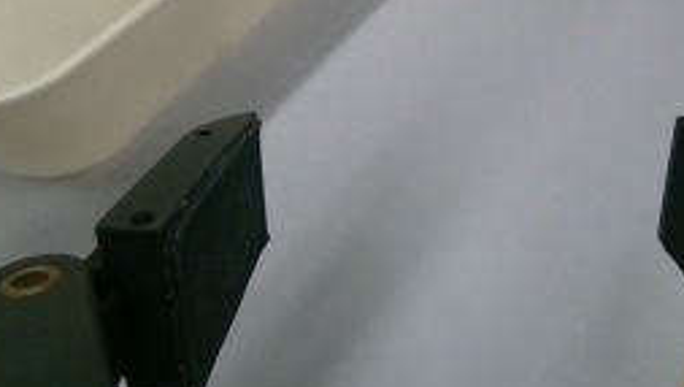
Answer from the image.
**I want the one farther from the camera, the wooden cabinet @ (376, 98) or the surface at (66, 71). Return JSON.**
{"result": null}

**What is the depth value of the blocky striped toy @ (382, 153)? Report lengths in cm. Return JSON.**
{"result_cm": null}

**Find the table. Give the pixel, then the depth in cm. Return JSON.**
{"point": [482, 63], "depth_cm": 18.5}

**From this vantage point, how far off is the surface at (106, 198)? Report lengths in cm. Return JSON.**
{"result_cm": 16.1}

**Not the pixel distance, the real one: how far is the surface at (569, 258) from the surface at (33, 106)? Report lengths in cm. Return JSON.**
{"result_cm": 13.6}

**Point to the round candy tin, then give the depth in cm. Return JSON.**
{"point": null, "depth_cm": null}

